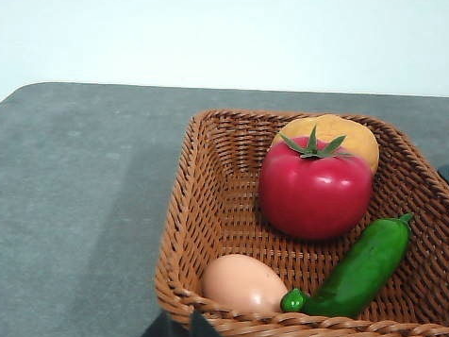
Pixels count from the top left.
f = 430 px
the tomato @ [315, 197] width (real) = 7.8 cm.
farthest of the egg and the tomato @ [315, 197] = The tomato.
